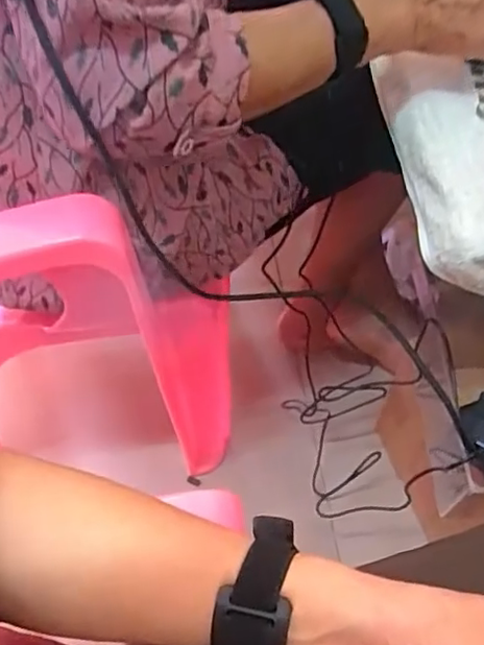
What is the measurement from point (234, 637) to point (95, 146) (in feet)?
1.047

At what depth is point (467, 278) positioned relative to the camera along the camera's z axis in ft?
1.612

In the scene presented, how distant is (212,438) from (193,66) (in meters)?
0.458

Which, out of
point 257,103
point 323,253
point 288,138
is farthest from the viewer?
point 323,253

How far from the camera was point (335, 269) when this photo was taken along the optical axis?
0.842 metres

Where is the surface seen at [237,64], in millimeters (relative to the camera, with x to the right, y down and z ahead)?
(-3, -165, 438)

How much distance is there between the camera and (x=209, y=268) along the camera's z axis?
0.628m

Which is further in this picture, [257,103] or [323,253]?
[323,253]

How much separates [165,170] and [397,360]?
0.428 m

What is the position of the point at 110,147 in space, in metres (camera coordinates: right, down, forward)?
(-0.087, -0.113, 0.439)

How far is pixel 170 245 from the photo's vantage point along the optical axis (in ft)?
1.875

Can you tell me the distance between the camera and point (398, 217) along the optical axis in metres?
0.947

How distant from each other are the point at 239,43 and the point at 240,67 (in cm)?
1.4

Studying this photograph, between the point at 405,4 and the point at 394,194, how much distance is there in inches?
10.36

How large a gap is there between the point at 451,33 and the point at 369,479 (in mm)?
579

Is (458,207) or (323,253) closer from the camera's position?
(458,207)

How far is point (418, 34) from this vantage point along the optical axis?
19.82 inches

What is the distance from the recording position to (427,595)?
0.261 metres

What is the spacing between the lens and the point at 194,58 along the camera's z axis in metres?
0.415

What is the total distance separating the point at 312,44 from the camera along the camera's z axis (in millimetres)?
459

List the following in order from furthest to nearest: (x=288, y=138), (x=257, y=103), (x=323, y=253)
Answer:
(x=323, y=253) > (x=288, y=138) > (x=257, y=103)

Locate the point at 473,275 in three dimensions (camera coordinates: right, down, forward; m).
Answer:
(0.173, -0.033, 0.486)
